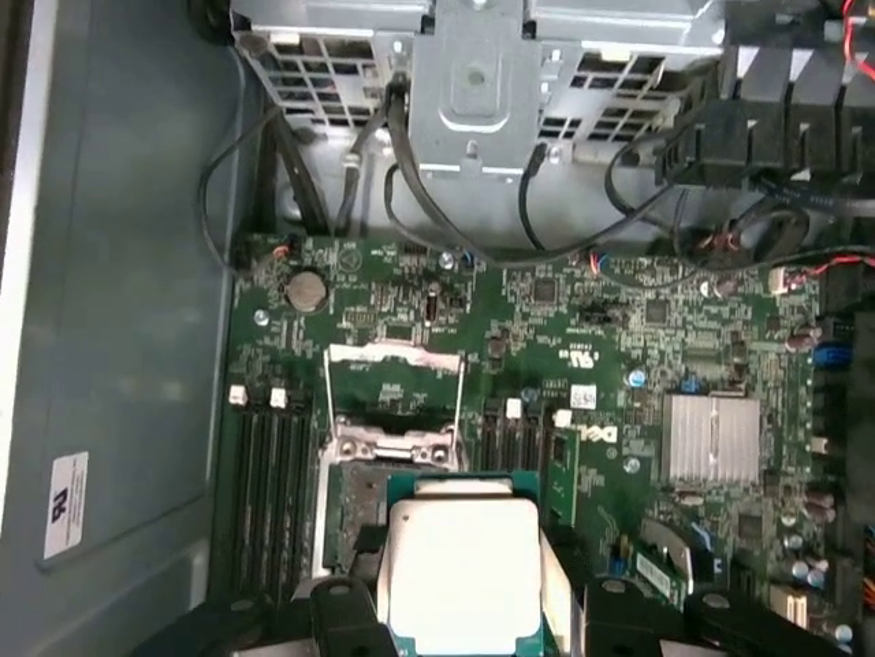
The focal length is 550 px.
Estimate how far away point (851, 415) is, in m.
0.257
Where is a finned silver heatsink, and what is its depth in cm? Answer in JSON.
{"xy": [711, 438], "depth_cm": 26.4}
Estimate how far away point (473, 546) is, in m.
0.152
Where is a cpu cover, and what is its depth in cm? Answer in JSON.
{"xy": [394, 394], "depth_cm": 27.9}
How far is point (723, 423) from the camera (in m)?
0.265
